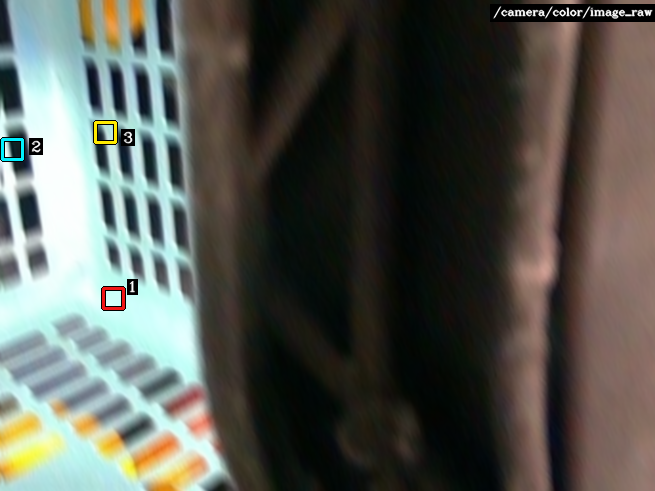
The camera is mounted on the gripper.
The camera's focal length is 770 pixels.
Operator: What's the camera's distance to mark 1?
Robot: I'd say 350 mm.
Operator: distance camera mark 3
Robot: About 330 mm from the camera.
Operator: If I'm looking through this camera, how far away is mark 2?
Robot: Close to 322 mm.
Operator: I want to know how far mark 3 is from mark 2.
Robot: Looks like 38 mm.
